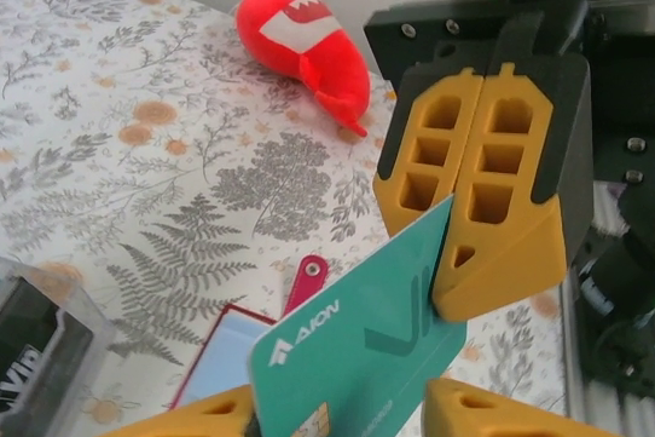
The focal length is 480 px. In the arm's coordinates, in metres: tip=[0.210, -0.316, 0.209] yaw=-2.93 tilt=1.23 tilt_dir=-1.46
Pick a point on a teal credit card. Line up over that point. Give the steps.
Teal credit card: at (341, 372)
Where the gripper would land: (347, 405)
Error right in the image ≈ -0.002 m
Error up in the image ≈ 0.004 m
Image right, in the arm's axes = (cos(yaw), sin(yaw)) = (cos(-2.93), sin(-2.93)) = (-0.978, -0.210)
Image up, in the arm's axes = (-sin(yaw), cos(yaw)) = (0.210, -0.978)
Move = error right · image right + error up · image up = -0.002 · (-0.978, -0.210) + 0.004 · (0.210, -0.978) = (0.003, -0.003) m
New position = tip + move = (0.210, -0.316) + (0.003, -0.003) = (0.213, -0.319) m
Distance to move = √(0.003² + (-0.003)²) = 0.004 m
Lined up already (within 0.02 m)? 0.004 < 0.02, so yes
